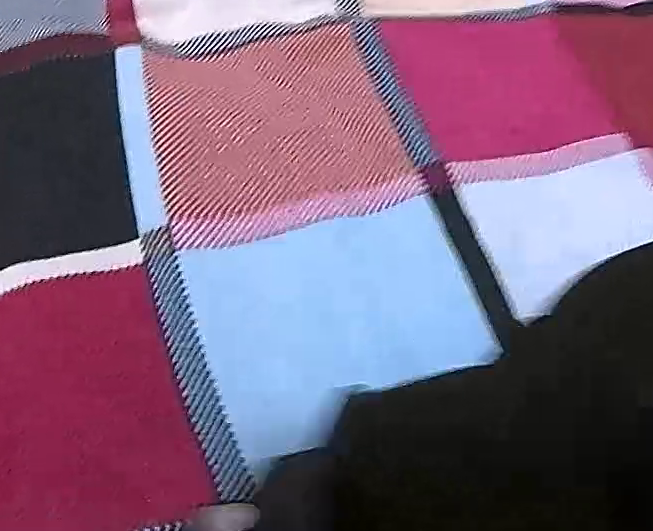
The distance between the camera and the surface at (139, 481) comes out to 10.7 cm.
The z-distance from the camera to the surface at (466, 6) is 17.4 cm.
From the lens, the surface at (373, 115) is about 15.0 cm away.
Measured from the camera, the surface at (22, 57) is 14.8 cm away.
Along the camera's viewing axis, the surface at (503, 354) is 12.5 cm out.
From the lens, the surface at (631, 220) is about 14.4 cm away.
